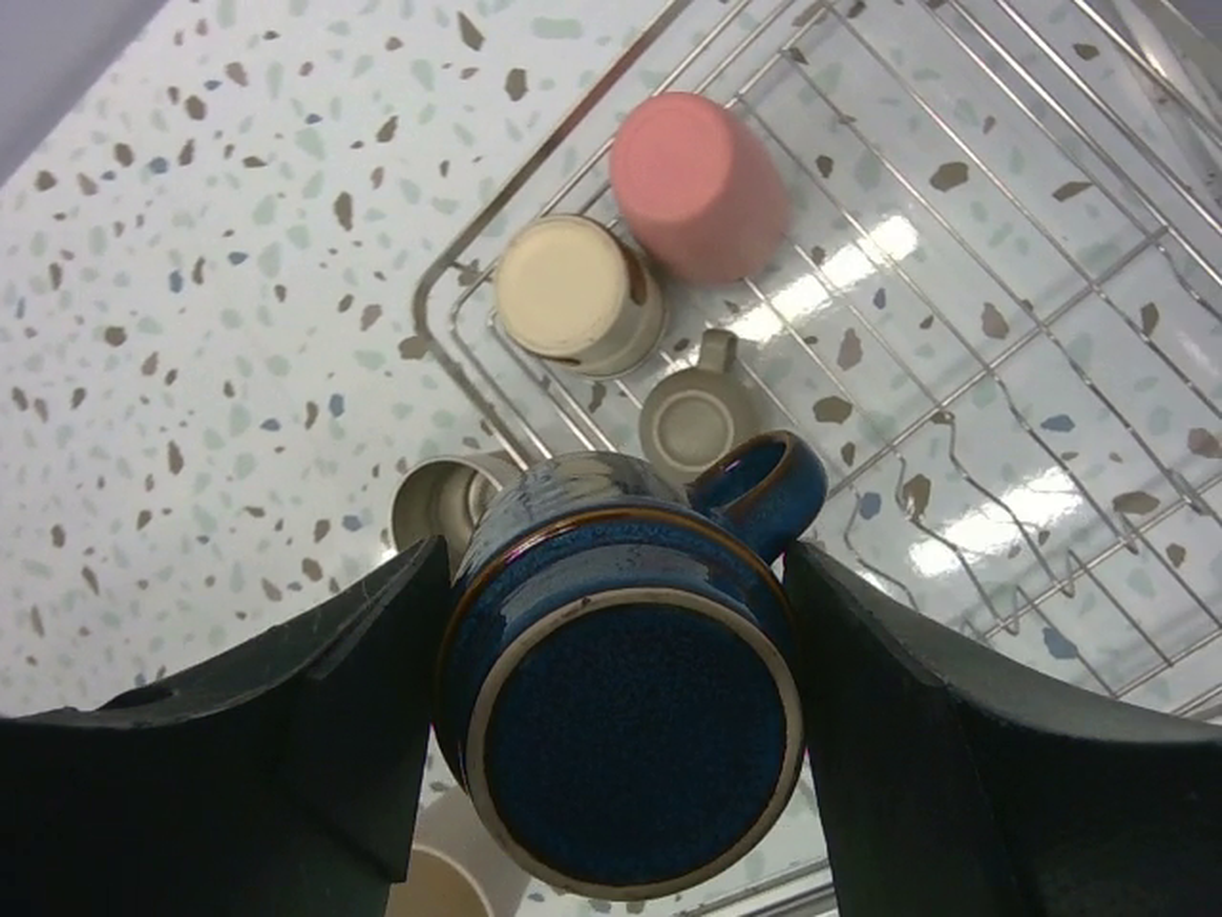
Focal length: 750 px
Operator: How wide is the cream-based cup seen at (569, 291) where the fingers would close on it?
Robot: 6.3 centimetres.
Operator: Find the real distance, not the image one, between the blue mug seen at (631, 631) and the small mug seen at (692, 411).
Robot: 26.2 centimetres.
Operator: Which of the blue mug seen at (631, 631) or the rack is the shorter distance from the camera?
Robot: The blue mug.
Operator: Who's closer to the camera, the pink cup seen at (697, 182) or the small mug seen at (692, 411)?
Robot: The pink cup.
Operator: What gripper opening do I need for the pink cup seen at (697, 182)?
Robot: 6.7 centimetres.
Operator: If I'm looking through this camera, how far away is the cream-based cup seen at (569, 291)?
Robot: 33.9 centimetres.
